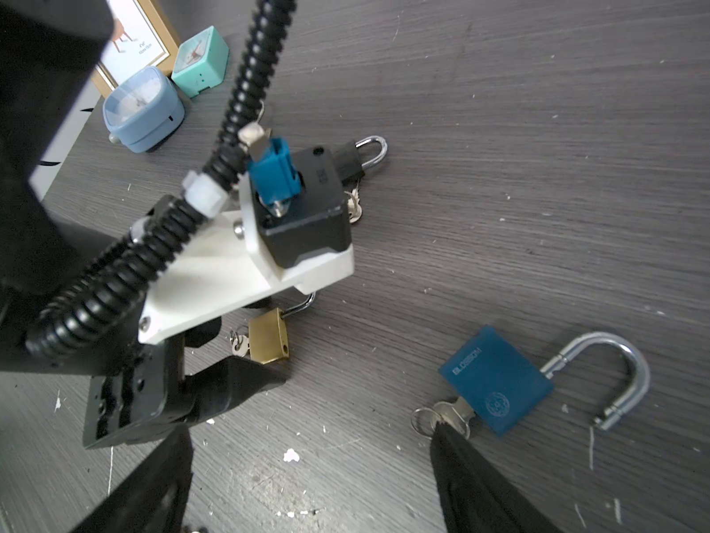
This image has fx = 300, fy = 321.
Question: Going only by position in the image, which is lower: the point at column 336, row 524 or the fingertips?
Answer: The point at column 336, row 524

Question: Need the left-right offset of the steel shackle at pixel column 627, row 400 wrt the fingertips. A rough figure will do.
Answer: 138 mm to the right

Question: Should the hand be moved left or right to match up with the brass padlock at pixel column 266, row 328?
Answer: Left

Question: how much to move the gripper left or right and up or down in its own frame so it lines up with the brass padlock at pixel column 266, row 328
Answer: 33 mm to the left; 46 mm down

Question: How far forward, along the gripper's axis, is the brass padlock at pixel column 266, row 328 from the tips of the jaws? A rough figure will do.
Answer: 114 mm

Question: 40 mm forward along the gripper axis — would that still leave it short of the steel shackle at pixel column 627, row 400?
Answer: No

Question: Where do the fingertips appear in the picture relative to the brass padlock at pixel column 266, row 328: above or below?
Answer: Below

